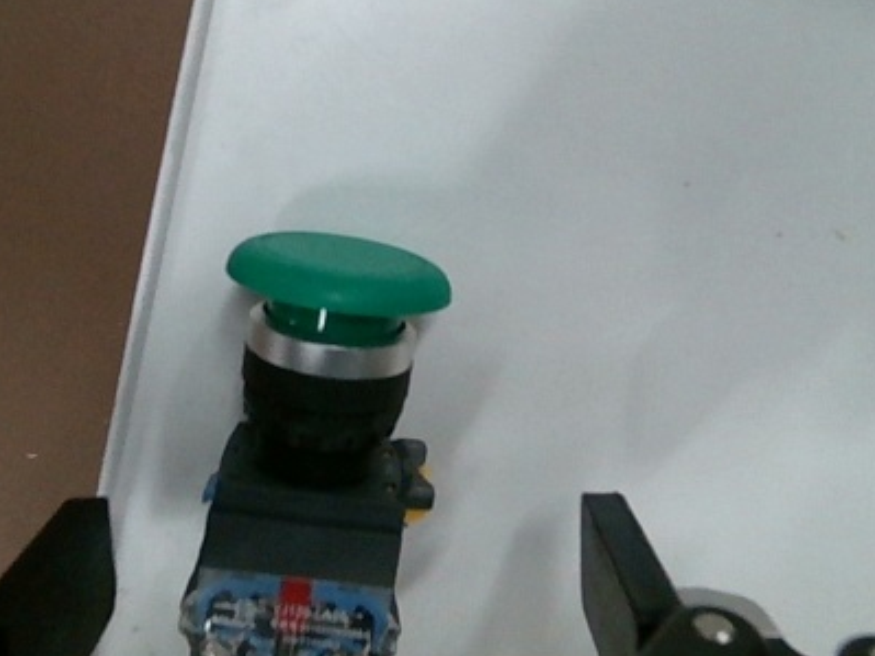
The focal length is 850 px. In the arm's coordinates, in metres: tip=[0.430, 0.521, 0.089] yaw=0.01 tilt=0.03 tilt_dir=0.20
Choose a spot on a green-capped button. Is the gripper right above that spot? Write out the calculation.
Green-capped button: at (332, 288)
Spot straight below the gripper: (345, 514)
Gap right in the image ≈ 0.000 m
Gap up in the image ≈ 0.050 m
Image right, in the arm's axes = (cos(yaw), sin(yaw)) = (cos(0.01), sin(0.01)) = (1.000, 0.010)
Image up, in the arm's axes = (-sin(yaw), cos(yaw)) = (-0.010, 1.000)
Move = gap right * image right + gap up * image up = 0.000 * (1.000, 0.010) + 0.050 * (-0.010, 1.000) = (-0.001, 0.050) m
Target = tip + move = (0.430, 0.521) + (-0.001, 0.050) = (0.429, 0.571) m
Distance to move = sqrt((-0.001)^2 + 0.050^2) = 0.050 m
Lined up (within 0.02 m)? 0.050 >= 0.02, so no
